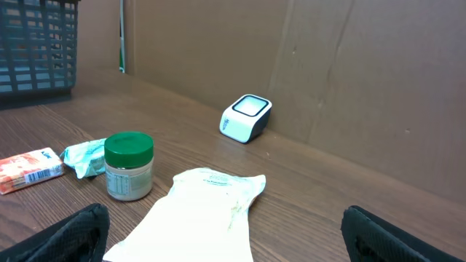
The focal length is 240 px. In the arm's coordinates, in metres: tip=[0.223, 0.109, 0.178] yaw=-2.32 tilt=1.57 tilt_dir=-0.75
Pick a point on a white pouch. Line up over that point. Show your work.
White pouch: at (196, 218)
Going straight down, the gripper lands: below the image
Offset right in the image: about -0.016 m
Offset up in the image: about 0.157 m
Image right, in the arm's axes = (cos(yaw), sin(yaw)) = (cos(-2.32), sin(-2.32)) = (-0.681, -0.732)
Image up, in the arm's axes = (-sin(yaw), cos(yaw)) = (0.732, -0.681)
Move = offset right * image right + offset up * image up = -0.016 * (-0.681, -0.732) + 0.157 * (0.732, -0.681) = (0.126, -0.095) m
Target = tip + move = (0.223, 0.109) + (0.126, -0.095) = (0.349, 0.014) m
Length of the move = sqrt(0.126^2 + (-0.095)^2) = 0.158 m
Lined up to begin with (within 0.02 m)? 0.158 >= 0.02, so no
